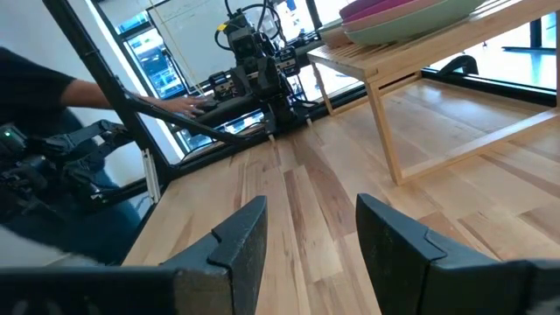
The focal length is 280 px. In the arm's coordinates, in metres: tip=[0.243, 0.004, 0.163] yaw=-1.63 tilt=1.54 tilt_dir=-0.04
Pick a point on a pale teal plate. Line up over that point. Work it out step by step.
Pale teal plate: at (440, 17)
Spot straight below the gripper: below the image
Error right in the image ≈ 0.183 m
Error up in the image ≈ 0.262 m
Image right, in the arm's axes = (cos(yaw), sin(yaw)) = (cos(-1.63), sin(-1.63)) = (-0.059, -0.998)
Image up, in the arm's axes = (-sin(yaw), cos(yaw)) = (0.998, -0.059)
Move = error right × image right + error up × image up = 0.183 × (-0.059, -0.998) + 0.262 × (0.998, -0.059) = (0.251, -0.198) m
New position = tip + move = (0.243, 0.004) + (0.251, -0.198) = (0.494, -0.194) m
Length of the move = √(0.251² + (-0.198)²) = 0.320 m
Lined up before moving (within 0.02 m)? 0.320 ≥ 0.02, so no
